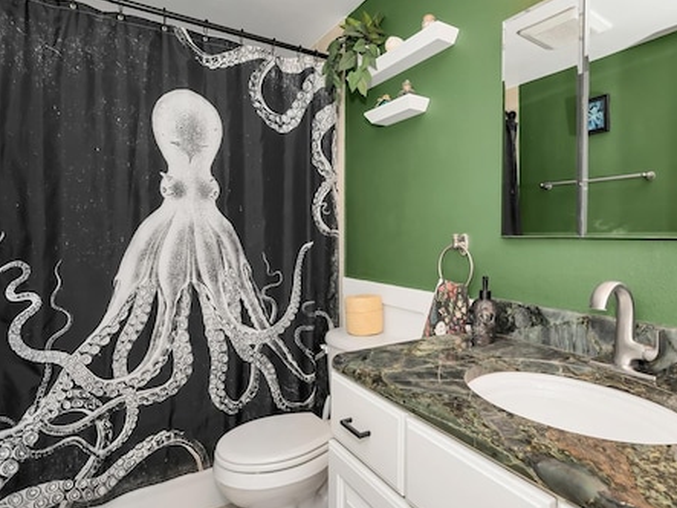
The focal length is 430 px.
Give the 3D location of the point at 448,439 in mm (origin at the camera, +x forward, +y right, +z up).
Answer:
(774, 207, -347)

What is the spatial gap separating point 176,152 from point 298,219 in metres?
0.60

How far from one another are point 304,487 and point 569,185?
4.53 ft

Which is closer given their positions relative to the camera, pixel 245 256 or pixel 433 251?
pixel 433 251

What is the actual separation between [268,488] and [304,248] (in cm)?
108

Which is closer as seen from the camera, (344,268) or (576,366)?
(576,366)

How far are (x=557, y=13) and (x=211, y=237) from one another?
153 centimetres

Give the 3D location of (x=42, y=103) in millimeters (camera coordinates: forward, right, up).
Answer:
(1727, -1064, 542)

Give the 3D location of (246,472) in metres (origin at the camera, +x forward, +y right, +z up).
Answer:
(1.54, -0.32, -0.77)

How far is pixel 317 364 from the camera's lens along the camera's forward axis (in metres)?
2.21

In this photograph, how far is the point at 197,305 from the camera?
6.42ft

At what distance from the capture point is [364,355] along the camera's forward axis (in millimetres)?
1144

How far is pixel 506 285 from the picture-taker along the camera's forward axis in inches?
54.6

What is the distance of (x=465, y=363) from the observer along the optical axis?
1.05 metres

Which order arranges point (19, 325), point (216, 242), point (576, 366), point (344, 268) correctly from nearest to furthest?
point (576, 366), point (19, 325), point (216, 242), point (344, 268)

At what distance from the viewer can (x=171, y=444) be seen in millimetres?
1918

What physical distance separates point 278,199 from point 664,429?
1740 mm

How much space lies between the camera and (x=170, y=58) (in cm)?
193

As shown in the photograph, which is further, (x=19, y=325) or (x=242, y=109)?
(x=242, y=109)

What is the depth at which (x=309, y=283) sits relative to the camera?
219 cm

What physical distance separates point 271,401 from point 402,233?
103 centimetres

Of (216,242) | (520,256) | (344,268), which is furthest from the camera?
(344,268)

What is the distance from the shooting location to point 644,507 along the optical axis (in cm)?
47
